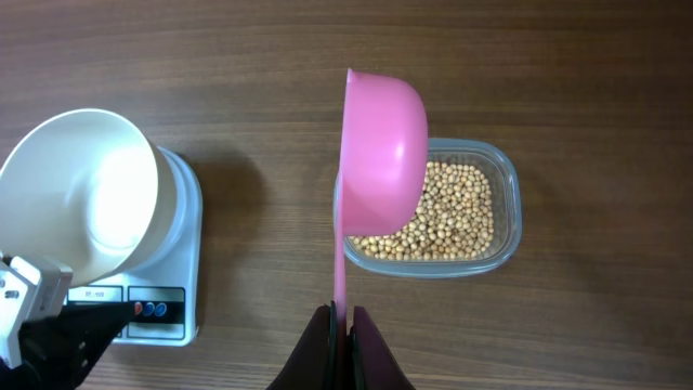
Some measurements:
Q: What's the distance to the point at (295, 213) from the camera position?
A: 39.5 centimeters
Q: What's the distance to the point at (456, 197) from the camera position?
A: 33.9 centimeters
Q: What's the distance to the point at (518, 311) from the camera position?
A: 34.8 centimeters
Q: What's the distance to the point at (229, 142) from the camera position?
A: 42.2 centimeters
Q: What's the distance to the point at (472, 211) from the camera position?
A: 33.6 centimeters
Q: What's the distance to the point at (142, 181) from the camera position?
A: 37.7 centimeters
